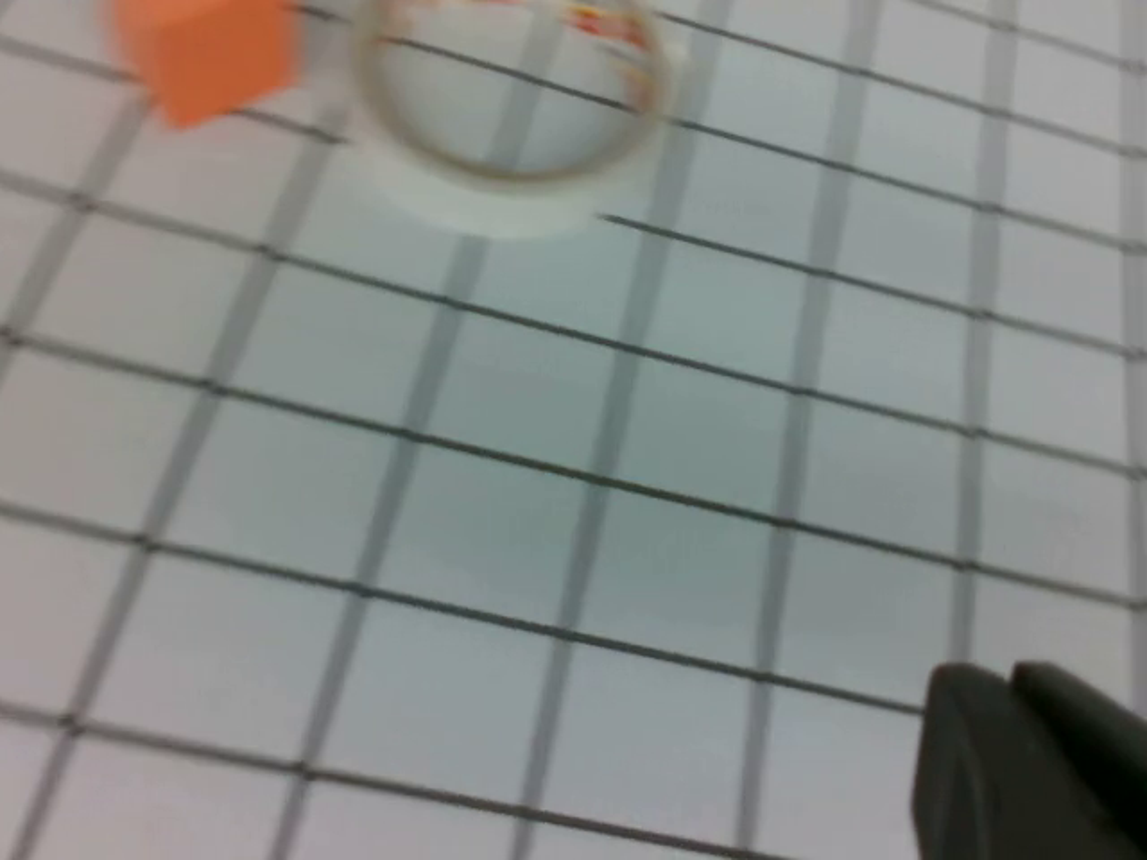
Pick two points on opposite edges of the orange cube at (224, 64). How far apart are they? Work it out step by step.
Real span: about 4.4 cm
Edge pixels: (128, 64), (296, 64)
Apparent span = 296 - 128 = 168 px
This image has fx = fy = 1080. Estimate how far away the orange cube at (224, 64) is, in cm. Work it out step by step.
Depth = focal length * real span / apparent span = 1080 * 4.4 / 168 = 28.3 cm
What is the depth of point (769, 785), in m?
0.25
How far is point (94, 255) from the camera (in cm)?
27.1
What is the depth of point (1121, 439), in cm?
30.8
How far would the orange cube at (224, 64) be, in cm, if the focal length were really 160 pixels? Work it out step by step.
Depth = focal length * real span / apparent span = 160 * 4.4 / 168 = 4.2 cm
